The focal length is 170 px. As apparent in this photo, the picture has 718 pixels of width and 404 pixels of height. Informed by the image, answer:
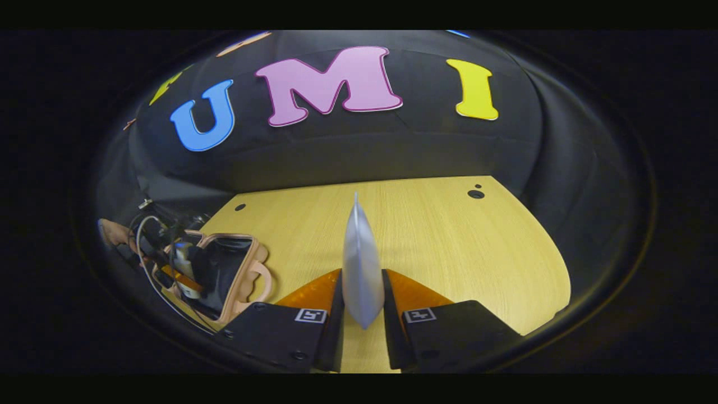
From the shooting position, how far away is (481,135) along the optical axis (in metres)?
0.383

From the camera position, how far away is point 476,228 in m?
0.361

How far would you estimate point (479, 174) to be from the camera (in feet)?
1.705

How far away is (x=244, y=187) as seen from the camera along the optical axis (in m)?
0.610

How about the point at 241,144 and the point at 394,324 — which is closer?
the point at 394,324

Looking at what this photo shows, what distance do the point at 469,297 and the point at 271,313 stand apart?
32.8 cm

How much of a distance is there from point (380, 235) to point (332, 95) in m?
0.444

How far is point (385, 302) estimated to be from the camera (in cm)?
9.7

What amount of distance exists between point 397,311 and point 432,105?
525 mm

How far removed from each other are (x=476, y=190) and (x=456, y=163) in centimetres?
13.0

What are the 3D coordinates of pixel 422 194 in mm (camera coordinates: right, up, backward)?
(198, 75, -505)

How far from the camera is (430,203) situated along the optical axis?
0.468 m

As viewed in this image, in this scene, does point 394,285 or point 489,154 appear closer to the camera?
point 394,285

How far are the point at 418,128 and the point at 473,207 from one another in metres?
0.314

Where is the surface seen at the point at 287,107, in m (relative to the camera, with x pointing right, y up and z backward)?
(-0.208, 0.354, -0.350)

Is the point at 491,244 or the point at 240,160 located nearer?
the point at 491,244

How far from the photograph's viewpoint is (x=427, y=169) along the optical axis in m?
0.540

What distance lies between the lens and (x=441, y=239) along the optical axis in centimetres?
35.8

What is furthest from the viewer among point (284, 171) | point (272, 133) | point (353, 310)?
point (284, 171)

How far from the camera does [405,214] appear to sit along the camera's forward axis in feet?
1.472

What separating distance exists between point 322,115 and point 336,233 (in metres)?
0.375

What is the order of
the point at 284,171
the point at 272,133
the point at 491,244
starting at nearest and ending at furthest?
the point at 491,244
the point at 272,133
the point at 284,171

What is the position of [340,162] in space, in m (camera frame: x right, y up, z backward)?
(-0.061, 0.198, -0.533)
